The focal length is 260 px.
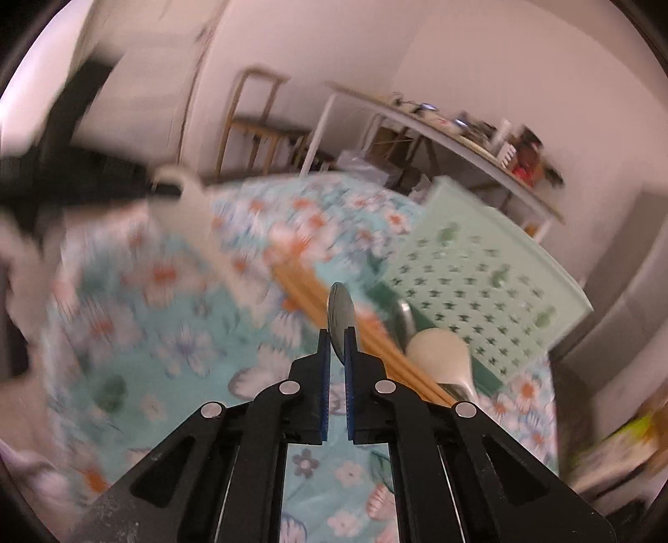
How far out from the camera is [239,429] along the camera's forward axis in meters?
0.06

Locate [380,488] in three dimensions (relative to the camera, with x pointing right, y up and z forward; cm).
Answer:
(2.4, -13.3, 11.7)

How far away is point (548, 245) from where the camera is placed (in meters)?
1.52

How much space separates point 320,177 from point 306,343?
38.6cm

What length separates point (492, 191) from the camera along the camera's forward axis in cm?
163.8

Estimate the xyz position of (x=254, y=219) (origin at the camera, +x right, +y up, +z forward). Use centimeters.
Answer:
(-9.1, 5.7, 25.3)

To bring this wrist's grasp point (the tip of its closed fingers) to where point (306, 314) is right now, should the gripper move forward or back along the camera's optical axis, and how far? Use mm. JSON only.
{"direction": "forward", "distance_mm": 74}

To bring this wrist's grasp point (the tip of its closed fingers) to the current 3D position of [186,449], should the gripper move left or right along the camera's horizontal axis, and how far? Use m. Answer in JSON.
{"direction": "left", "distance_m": 0.043}

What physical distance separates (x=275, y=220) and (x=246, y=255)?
0.06 meters

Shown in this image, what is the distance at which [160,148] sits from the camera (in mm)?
1159

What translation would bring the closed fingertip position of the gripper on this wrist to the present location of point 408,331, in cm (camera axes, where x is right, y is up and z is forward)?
(6.0, -1.6, 9.8)

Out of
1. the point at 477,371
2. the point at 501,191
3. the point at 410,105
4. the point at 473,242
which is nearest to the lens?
the point at 473,242

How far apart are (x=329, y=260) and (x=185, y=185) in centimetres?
15.4

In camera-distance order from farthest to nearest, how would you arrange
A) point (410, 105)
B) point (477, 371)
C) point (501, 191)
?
point (501, 191)
point (410, 105)
point (477, 371)

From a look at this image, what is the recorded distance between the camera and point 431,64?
1.59m

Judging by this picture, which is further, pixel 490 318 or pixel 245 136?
pixel 245 136

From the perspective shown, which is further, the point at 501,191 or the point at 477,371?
the point at 501,191

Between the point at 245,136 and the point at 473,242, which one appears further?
the point at 245,136

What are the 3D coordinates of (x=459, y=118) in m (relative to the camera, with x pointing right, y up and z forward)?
(0.831, 1.102, 1.424)

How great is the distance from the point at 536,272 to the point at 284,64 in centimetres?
172.7

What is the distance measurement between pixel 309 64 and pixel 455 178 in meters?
1.38

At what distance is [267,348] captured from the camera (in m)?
0.17

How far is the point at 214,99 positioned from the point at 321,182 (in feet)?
4.09

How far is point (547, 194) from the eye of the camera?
143.3 centimetres

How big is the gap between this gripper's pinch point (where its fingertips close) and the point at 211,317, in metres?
0.10

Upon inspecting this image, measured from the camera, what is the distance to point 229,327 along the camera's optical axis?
0.17 m

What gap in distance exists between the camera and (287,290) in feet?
0.70
